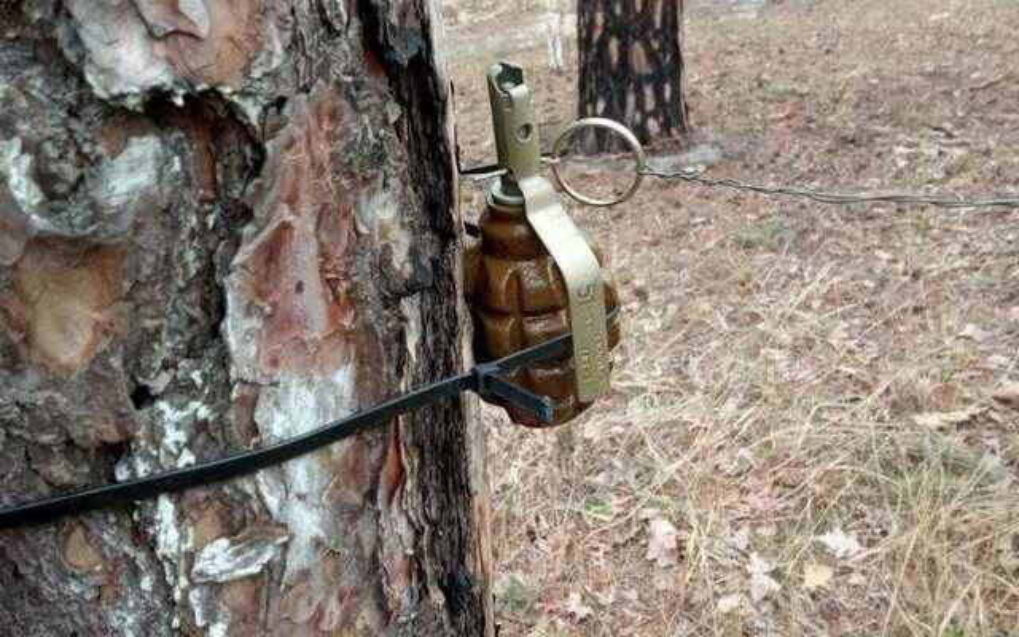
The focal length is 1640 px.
How long is the grenade body, as best you can tell? Use a full sentence.
Answer: The length of the grenade body is about 8.2 centimetres.
Tell me if the metal split ring located at x=609, y=128 would slide into a 2 centimetres opening without touching the sides. Answer yes or no.
Answer: No.
Can I get the width of the grenade body? Use a full sentence.
Answer: The real width of the grenade body is roughly 4.7 centimetres.
